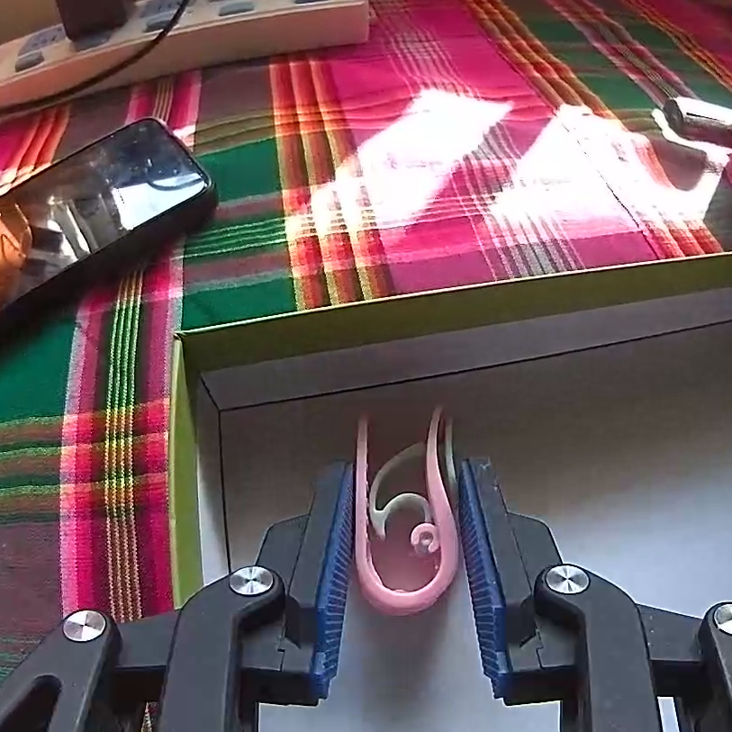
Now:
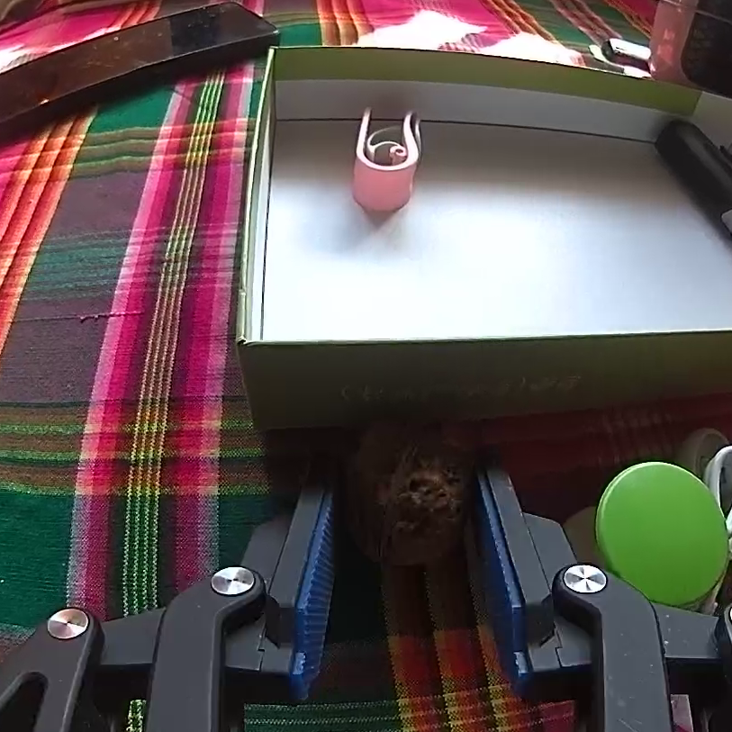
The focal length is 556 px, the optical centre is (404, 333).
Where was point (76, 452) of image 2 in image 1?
out of view
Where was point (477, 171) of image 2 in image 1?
[547, 478]
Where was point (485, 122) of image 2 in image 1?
[548, 353]
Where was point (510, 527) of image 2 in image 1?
on the gripper
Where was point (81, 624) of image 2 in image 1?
on the gripper
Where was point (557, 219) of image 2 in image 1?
[664, 547]
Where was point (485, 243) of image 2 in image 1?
hidden
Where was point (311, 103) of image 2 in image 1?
[272, 383]
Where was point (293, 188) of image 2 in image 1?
hidden
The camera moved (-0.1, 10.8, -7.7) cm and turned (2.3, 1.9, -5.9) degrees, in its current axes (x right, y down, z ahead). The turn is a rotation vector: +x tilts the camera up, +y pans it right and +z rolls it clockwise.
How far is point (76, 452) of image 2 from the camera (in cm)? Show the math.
Same point in image 1: out of view, so can't triangulate
Estimated depth ≈ 12.5 cm
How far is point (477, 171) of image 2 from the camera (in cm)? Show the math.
Same point in image 1: (547, 478)
Lens distortion: small
With the camera's turn undone = (547, 478) rotated by (-2.3, -1.9, 5.9) degrees = (512, 514)
Disparity in y = 514 − 171 = 343 px
Pixels from centre = 514 − 333 = 181 px
Depth = (focal length × move down − pixels from centre × move ahead) ÷ disparity = (556 × 10.8 − 181 × (-7.7)) ÷ 343 = (6004.8 − (-1393.7)) ÷ 343 = 7398.5 ÷ 343 = 21.6 cm
